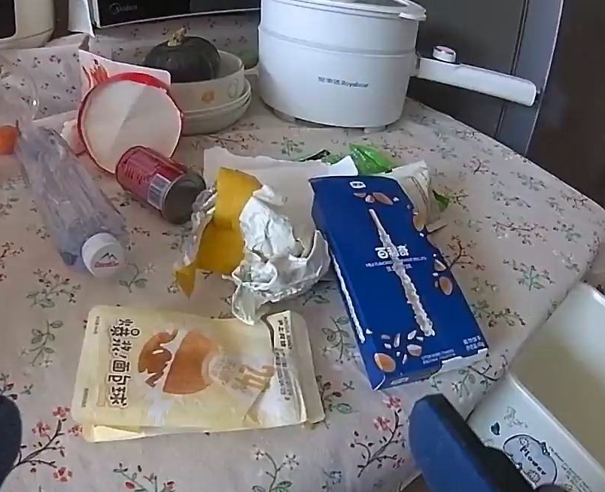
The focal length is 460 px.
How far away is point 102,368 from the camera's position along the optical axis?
0.254m

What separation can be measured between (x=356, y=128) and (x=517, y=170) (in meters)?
0.236

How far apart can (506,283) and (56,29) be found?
0.753 m

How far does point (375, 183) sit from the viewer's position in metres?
0.396

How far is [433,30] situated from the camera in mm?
811

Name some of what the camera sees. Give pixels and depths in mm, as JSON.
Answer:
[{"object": "blue biscuit box", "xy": [394, 277], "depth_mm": 331}, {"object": "white trash bin", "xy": [586, 390], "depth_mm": 510}, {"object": "white electric pot", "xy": [339, 52], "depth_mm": 529}, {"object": "plastic bottle", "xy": [74, 201], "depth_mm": 336}, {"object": "red can", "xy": [156, 177], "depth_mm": 394}, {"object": "squash", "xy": [202, 76], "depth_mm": 529}]

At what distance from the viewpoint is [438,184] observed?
1.739 feet

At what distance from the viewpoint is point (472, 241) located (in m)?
0.446

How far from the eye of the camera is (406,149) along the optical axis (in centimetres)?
59.5

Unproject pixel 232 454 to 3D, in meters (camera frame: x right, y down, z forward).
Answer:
(-0.037, 0.121, 0.247)

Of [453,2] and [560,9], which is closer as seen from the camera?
[560,9]

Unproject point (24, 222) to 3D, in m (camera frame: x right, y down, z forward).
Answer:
(-0.268, -0.026, 0.391)

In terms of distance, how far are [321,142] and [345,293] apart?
0.988ft

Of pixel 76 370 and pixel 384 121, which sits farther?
pixel 384 121

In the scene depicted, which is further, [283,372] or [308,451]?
[283,372]

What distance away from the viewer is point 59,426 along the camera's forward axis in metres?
0.239

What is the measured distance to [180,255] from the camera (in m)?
0.381

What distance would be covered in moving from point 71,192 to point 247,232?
15.4cm
